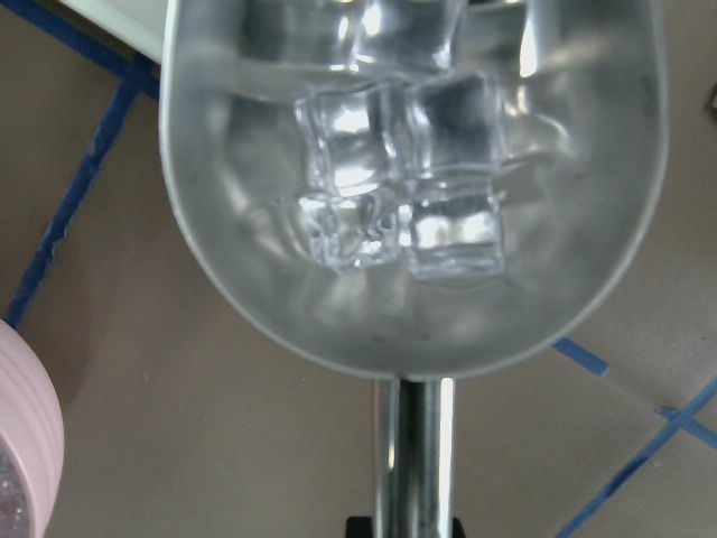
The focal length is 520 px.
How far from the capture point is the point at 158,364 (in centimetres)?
31.3

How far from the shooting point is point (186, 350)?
0.311 m

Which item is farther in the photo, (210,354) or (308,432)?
(308,432)

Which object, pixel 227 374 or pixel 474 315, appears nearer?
pixel 474 315

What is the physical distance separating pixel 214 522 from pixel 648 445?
30.5 centimetres

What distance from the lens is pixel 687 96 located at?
27.6 cm

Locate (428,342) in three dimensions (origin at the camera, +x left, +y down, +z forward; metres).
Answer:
(-0.017, 0.018, 0.128)

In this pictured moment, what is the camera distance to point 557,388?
0.337 metres

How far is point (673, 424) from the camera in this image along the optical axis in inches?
13.87

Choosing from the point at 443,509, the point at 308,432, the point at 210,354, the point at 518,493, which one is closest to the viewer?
the point at 443,509

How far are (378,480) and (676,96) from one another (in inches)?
10.60

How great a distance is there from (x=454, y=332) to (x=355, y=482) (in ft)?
0.843

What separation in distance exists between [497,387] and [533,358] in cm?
3.0

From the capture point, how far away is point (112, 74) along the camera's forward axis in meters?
0.257

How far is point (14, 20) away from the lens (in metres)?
0.246

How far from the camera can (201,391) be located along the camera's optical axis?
0.321 meters

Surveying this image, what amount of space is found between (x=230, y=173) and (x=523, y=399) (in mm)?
268

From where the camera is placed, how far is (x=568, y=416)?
34.5cm

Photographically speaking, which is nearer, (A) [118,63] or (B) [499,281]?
(B) [499,281]

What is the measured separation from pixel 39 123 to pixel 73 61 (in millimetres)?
37

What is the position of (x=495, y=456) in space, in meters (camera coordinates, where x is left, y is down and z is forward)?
(-0.093, 0.129, 0.353)

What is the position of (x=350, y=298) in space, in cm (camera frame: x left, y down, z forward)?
(0.3, 0.8, 13.9)

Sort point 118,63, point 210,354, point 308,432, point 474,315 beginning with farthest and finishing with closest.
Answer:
1. point 308,432
2. point 210,354
3. point 118,63
4. point 474,315
